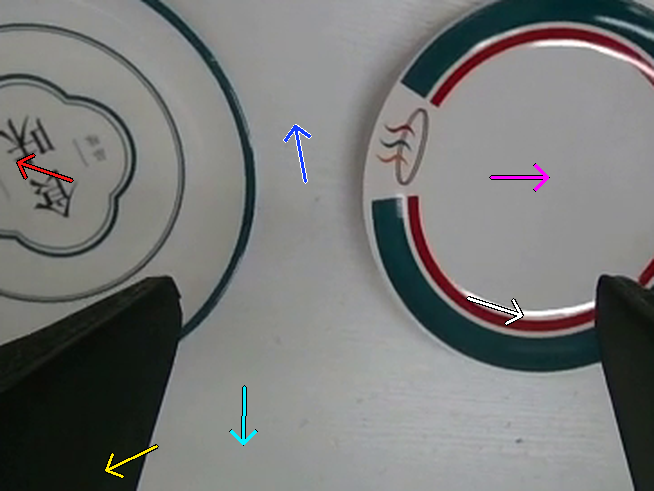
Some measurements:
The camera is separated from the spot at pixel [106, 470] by 12.3 cm.
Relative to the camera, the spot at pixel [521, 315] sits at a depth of 33.7 cm.
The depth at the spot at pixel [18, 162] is 30.8 cm.
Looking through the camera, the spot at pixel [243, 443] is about 34.8 cm away.
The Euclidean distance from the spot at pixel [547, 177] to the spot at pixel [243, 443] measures 19.3 cm.
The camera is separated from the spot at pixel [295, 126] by 31.2 cm.
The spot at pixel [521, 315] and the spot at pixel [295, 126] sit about 14.1 cm from each other.
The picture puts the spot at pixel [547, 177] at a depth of 32.2 cm.
